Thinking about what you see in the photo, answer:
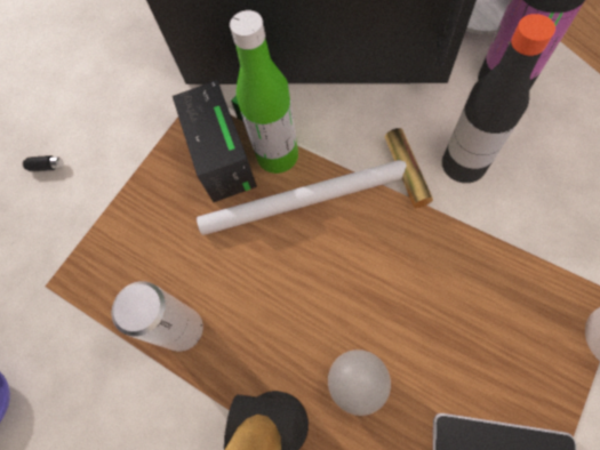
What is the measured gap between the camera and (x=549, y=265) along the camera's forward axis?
1.739 feet

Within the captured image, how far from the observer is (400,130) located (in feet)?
1.936

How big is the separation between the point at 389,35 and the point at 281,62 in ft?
0.499

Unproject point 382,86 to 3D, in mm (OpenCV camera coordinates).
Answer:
(122, -207, 653)

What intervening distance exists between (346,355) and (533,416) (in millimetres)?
214

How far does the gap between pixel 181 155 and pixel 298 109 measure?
0.186 m

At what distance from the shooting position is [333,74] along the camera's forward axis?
64.0 cm

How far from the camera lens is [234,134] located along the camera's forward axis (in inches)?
21.54

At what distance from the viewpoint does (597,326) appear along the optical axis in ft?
1.561

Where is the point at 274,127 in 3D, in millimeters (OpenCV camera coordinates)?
(-30, -114, 511)

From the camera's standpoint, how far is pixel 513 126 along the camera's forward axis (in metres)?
0.472

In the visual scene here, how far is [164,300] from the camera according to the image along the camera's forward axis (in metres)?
0.415

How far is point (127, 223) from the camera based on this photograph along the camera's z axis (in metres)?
0.597

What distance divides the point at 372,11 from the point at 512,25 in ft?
0.555

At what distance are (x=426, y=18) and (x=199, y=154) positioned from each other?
325 millimetres

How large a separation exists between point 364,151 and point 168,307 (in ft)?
1.127

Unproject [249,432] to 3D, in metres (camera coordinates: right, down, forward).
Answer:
(-0.040, 0.163, 0.339)

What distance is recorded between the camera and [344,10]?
0.536 meters
